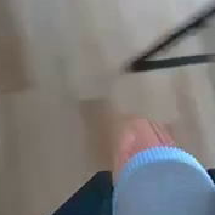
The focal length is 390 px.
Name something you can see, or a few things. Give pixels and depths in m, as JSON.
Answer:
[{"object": "white cap", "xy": [163, 203], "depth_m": 0.089}]

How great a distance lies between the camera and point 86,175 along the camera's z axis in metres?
0.401

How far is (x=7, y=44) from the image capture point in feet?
1.301

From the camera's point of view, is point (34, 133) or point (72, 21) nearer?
point (34, 133)

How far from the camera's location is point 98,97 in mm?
425

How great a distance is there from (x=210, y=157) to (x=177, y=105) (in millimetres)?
76

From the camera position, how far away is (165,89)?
464mm

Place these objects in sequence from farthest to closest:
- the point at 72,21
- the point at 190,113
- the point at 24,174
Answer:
1. the point at 190,113
2. the point at 72,21
3. the point at 24,174

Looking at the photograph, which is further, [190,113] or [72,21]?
[190,113]

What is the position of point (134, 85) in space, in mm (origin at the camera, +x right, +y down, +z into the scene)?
(31, -24, 447)

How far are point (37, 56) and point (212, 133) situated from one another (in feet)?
0.750

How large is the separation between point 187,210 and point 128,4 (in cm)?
40.5

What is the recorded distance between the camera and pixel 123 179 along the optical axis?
3.55 inches

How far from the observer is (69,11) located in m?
0.433

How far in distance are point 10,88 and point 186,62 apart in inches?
8.56

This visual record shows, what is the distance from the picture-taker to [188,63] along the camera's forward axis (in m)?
0.485

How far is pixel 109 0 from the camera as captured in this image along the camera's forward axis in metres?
0.457

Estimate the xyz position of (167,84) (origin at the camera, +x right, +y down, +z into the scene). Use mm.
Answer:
(71, -27, 466)
